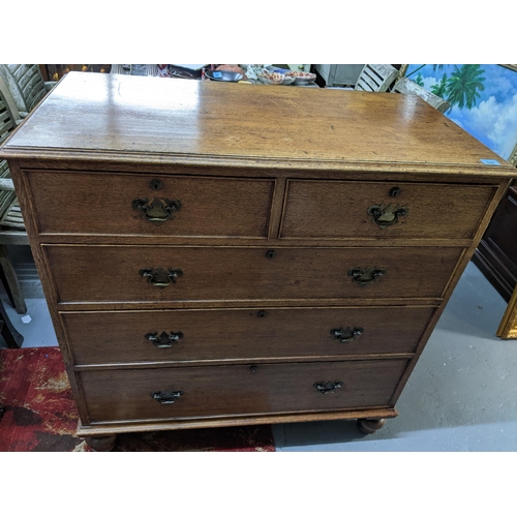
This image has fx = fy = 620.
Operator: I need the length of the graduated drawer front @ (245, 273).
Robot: About 0.95 metres.
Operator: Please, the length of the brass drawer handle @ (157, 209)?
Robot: About 0.10 metres.
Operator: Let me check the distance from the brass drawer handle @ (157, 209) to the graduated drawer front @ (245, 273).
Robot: About 0.26 metres.
